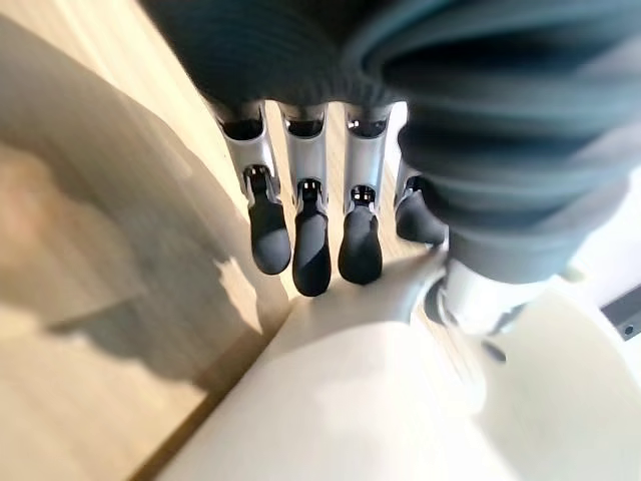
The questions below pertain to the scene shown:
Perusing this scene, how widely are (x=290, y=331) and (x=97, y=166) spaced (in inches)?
2.36

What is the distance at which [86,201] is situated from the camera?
63mm

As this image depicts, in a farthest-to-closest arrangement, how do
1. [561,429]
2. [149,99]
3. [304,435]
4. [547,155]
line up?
[561,429] > [149,99] > [304,435] > [547,155]

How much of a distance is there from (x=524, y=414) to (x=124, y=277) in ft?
0.589

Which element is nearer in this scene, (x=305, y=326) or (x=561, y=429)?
(x=305, y=326)

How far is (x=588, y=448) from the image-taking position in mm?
131

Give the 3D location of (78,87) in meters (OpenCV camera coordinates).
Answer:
(-0.056, -0.036, 0.068)

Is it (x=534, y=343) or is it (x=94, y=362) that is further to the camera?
(x=534, y=343)

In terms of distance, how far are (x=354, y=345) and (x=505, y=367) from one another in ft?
0.434

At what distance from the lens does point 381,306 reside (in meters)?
0.074

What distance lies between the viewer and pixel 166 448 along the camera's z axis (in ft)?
0.209

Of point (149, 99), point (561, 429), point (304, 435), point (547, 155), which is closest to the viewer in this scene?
point (547, 155)

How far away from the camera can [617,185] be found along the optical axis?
0.152ft

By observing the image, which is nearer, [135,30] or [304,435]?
[304,435]

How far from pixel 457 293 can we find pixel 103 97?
9.5cm

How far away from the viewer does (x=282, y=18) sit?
0.048 metres

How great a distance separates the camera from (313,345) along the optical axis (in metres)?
0.072

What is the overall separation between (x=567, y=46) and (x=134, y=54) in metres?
0.102

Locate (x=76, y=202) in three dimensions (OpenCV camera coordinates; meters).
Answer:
(-0.052, -0.009, 0.062)

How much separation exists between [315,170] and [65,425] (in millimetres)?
105

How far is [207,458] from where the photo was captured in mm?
66

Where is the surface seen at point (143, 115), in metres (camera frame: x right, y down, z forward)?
(-0.051, -0.036, 0.083)

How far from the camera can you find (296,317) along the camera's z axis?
0.094m
